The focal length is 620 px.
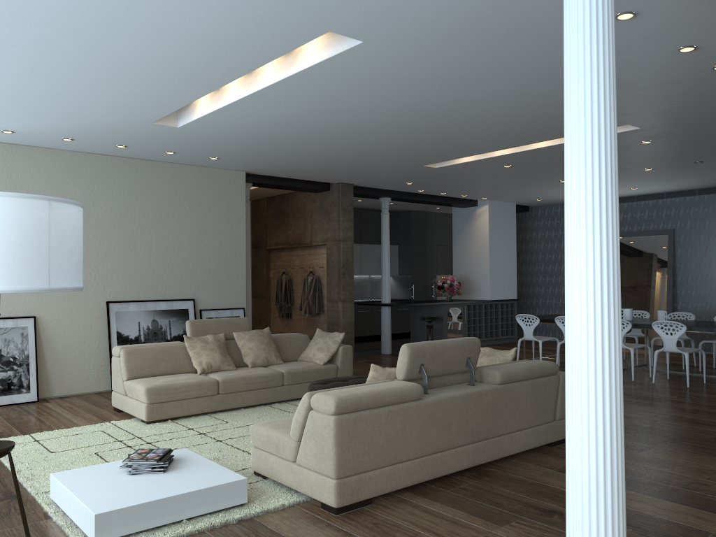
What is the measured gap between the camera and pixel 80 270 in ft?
8.50

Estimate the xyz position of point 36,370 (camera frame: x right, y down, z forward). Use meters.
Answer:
(-3.73, 1.19, 7.20)

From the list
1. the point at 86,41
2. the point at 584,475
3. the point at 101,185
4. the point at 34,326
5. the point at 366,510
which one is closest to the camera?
the point at 584,475

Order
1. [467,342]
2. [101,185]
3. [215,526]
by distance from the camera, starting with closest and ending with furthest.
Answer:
1. [215,526]
2. [467,342]
3. [101,185]

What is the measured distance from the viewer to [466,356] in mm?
4668

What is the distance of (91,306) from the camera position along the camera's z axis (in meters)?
7.72

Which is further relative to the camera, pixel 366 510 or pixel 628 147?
pixel 628 147

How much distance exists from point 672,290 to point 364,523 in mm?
9993

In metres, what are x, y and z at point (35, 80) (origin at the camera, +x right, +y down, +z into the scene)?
(-2.56, -1.50, 4.92)

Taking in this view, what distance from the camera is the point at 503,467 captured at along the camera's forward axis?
4.57 m

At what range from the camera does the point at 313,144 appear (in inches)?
290

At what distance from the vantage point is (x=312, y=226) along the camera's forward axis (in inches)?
429

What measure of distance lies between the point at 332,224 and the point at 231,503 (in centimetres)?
707

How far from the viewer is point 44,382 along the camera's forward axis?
7369mm

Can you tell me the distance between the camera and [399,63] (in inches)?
181

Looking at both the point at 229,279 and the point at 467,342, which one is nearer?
the point at 467,342

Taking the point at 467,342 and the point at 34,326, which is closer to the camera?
the point at 467,342

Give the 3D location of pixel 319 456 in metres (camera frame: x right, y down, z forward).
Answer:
(-0.24, 1.14, 3.76)

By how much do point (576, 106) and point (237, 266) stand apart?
7484 mm

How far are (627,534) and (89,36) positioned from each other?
14.5ft

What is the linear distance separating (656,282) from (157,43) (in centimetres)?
1054

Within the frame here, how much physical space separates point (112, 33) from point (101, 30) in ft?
0.23

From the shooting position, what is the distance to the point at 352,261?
10413 mm
